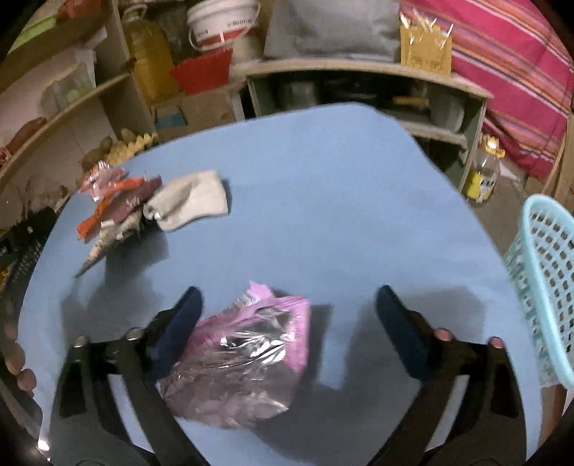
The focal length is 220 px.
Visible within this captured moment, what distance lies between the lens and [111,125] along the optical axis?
2.075 feet

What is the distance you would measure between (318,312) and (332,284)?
0.073 feet

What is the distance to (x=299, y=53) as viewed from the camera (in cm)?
60.8

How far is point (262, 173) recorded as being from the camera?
0.243 meters

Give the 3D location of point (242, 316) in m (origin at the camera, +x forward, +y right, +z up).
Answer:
(0.106, -0.023, -0.045)

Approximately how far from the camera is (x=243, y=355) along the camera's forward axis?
0.291 ft

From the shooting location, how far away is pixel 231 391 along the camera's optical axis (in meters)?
0.076

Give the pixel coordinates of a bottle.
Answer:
[482, 176]

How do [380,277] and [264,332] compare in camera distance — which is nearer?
[264,332]

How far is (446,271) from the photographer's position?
0.133m

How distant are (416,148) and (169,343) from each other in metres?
0.313

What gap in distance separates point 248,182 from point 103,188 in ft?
0.788

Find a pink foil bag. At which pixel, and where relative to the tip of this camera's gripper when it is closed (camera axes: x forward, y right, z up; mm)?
(248, 358), offset (-41, -19, -23)

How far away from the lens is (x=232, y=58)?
0.644 m

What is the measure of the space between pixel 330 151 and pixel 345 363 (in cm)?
22.5

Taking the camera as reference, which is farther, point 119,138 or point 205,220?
point 119,138

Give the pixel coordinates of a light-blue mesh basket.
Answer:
(549,272)

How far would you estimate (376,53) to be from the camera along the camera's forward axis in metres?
0.462

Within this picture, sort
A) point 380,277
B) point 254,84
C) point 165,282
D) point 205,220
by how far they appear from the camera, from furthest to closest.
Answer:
point 254,84, point 205,220, point 165,282, point 380,277

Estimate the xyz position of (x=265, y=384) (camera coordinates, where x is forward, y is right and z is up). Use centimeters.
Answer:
(8.1, -0.9, -6.9)
